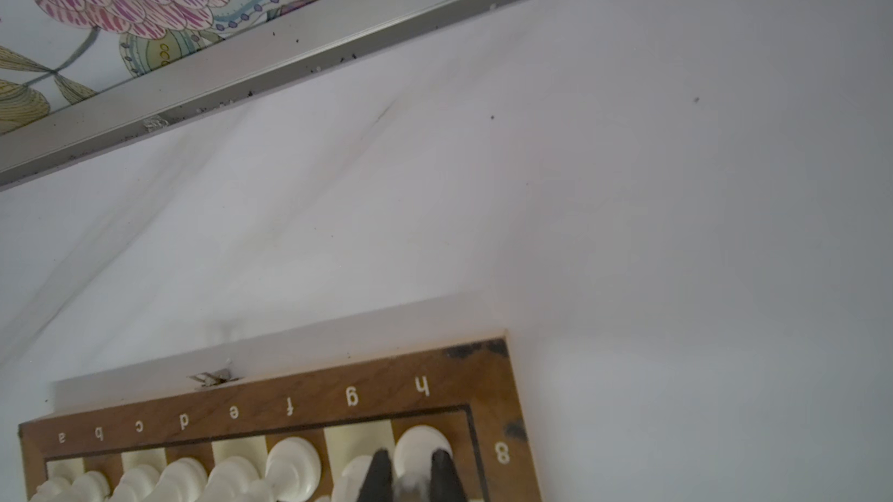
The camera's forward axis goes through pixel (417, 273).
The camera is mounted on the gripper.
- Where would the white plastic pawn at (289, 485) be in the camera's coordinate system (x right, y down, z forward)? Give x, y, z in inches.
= (-1.5, 2.6, 4.6)
